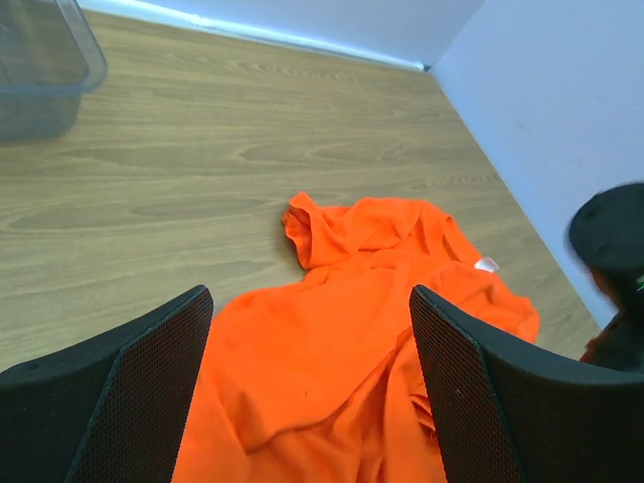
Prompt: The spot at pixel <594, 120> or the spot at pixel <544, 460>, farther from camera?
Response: spot at pixel <594, 120>

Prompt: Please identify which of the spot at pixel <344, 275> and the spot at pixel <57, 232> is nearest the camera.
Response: spot at pixel <57, 232>

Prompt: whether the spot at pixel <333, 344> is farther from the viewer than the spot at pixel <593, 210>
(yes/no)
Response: yes

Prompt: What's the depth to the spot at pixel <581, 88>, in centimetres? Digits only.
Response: 71.1

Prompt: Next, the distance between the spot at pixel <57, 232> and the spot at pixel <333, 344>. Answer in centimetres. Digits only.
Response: 26.9

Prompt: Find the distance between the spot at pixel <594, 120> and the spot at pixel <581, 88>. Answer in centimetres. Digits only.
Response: 6.5

